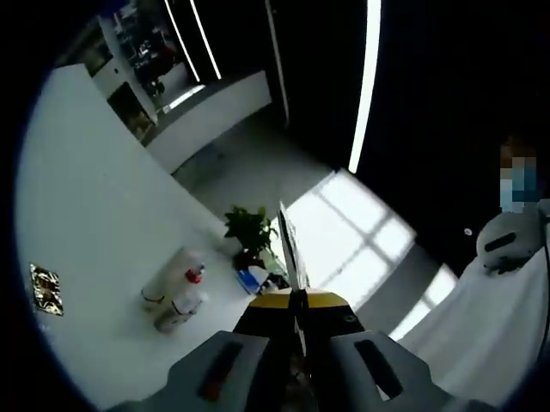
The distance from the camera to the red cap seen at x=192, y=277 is 10.9in.
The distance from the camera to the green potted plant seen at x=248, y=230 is 41.1in.
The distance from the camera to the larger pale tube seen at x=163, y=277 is 8.9in.
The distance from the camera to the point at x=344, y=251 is 91.5in.
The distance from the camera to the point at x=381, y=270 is 84.9in.
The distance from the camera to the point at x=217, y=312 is 18.1in.
